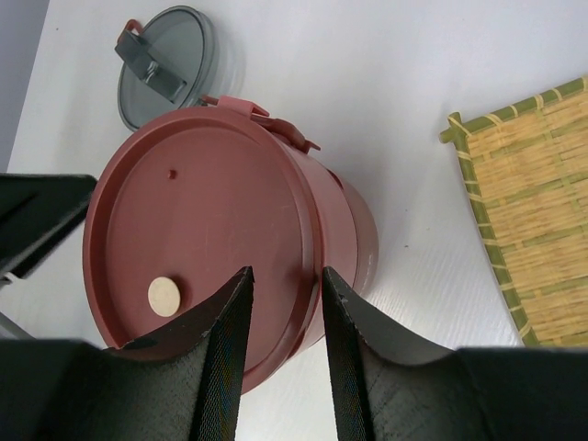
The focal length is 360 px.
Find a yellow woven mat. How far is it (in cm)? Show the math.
Location: (533, 211)
Edge pixels: (514, 104), (514, 322)
Span in the image = 322 - 104 = 218 px
Physical span ≈ 15.5 cm
Distance = focal length · physical span / span in the image = 360 · 15.5 / 218 = 25.6 cm
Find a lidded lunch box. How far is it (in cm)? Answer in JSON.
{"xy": [202, 211], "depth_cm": 18.6}
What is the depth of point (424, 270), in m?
0.29
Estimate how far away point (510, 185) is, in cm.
26.0
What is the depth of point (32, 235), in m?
0.21
